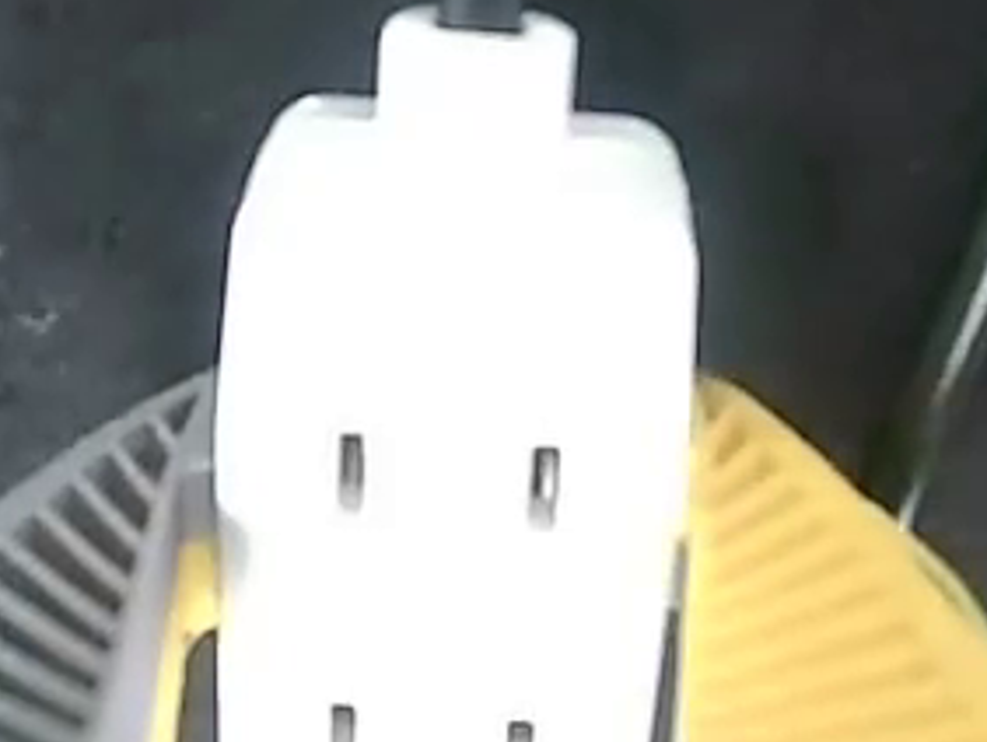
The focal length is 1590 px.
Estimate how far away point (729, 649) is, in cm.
9.2
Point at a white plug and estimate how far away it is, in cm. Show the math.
Pixel: (460, 302)
Opposite edges: (219, 399), (686, 445)
Size in the image = sqrt((686 - 219)^2 + (445 - 399)^2) = 469 px
Actual size: about 2.9 cm
Depth = focal length * actual size / size in the image = 1590 * 2.9 / 469 = 9.8 cm
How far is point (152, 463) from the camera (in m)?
0.107
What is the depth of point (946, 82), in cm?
10.8
